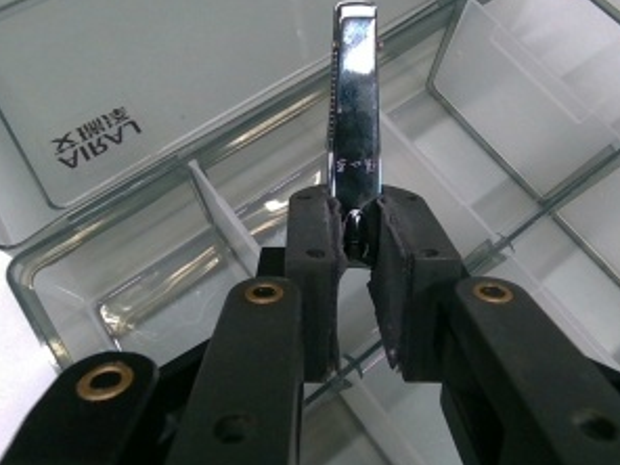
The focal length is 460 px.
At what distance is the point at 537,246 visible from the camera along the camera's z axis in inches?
5.93

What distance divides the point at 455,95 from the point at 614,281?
0.083 meters

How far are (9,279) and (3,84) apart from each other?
93 millimetres

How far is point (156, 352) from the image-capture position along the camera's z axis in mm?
135

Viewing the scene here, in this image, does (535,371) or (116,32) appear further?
(116,32)

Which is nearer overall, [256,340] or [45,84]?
[256,340]

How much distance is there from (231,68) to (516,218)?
0.113 metres

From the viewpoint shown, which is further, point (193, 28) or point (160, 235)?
point (193, 28)

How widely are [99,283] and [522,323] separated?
0.398ft

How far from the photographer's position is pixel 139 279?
0.143 m

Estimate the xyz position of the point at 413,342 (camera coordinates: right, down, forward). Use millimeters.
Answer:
(18, 19, 79)

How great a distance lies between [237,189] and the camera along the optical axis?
0.505 feet

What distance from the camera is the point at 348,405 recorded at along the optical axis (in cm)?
13.1

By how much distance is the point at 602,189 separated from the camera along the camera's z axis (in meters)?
0.131

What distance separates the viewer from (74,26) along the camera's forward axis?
17.0cm

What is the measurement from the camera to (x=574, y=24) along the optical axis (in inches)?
6.14

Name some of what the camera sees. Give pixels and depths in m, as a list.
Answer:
- lid [141, 91]: 0.157 m

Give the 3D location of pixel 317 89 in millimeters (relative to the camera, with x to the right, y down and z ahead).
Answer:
(2, -41, 128)
